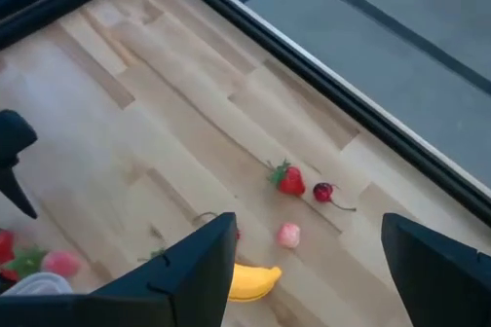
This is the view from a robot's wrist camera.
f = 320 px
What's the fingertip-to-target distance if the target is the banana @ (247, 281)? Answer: The gap is 230 mm.
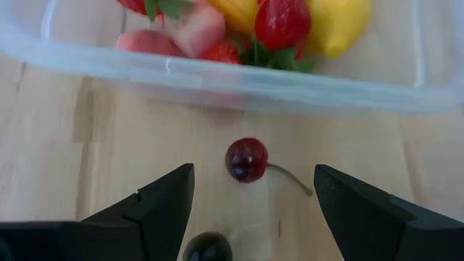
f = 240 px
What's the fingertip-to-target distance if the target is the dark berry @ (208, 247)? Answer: The gap is 41 mm.
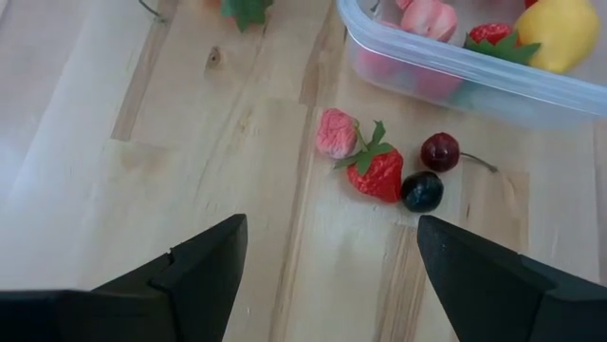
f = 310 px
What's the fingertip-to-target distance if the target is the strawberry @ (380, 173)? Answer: The gap is 65 mm.
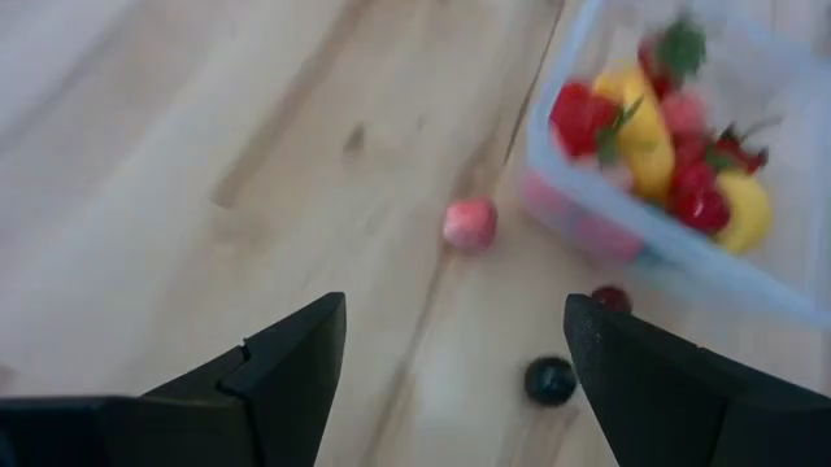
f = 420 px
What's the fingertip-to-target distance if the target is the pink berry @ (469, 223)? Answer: The gap is 102 mm.
